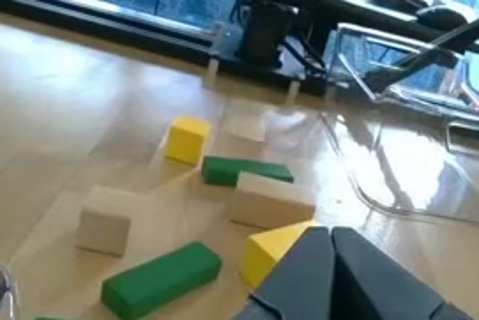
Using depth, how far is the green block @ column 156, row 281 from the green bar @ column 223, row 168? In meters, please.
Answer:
0.150 m.
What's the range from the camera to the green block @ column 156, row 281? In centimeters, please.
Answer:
35.0 cm.
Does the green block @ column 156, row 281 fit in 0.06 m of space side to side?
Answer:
Yes.
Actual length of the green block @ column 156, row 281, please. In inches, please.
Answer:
2.9 in.
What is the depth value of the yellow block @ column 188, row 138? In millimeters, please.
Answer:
498 mm.
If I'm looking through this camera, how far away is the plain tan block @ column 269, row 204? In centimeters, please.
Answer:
43.7 cm.
